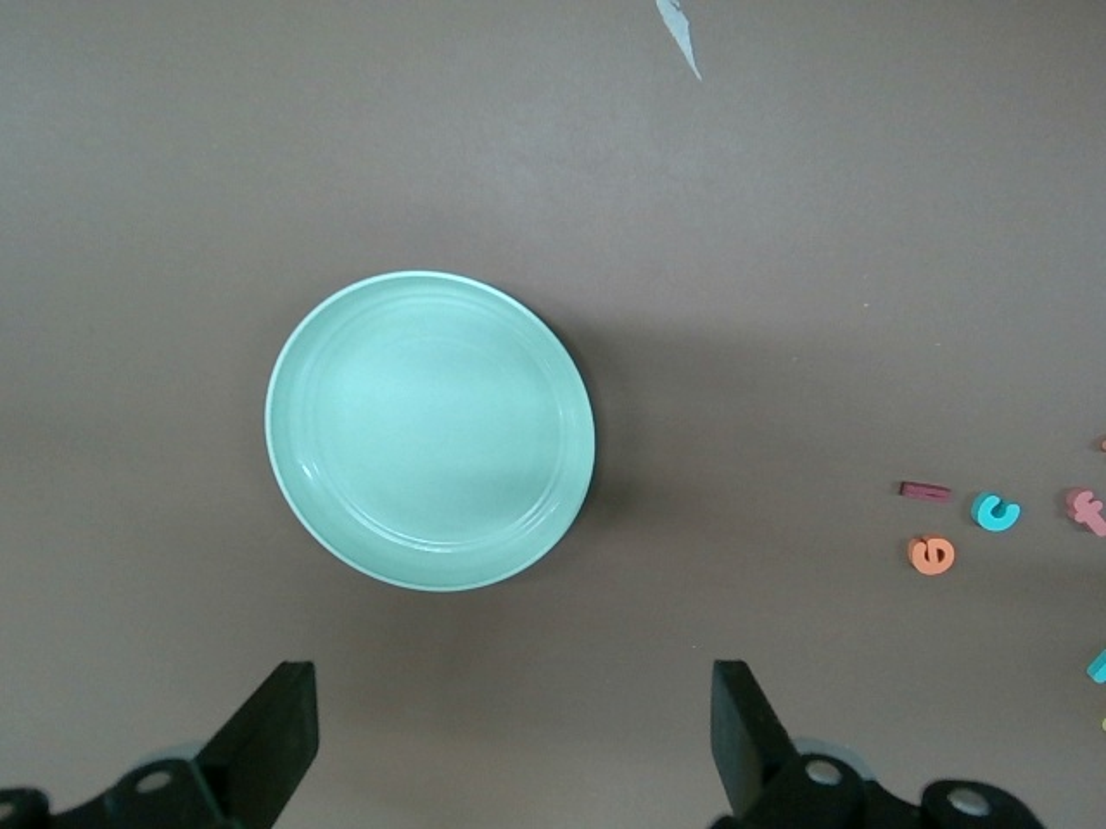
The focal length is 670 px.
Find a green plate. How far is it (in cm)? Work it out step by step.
Location: (432, 427)
Endpoints: (266, 430), (593, 430)
Size in the image = 593 - 266 = 327 px
Actual size ≈ 19.5 cm
Depth = focal length × actual size / size in the image = 670 × 19.5 / 327 = 40.0 cm
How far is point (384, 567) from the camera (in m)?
0.42
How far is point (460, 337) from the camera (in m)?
0.40
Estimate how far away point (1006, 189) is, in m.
0.36
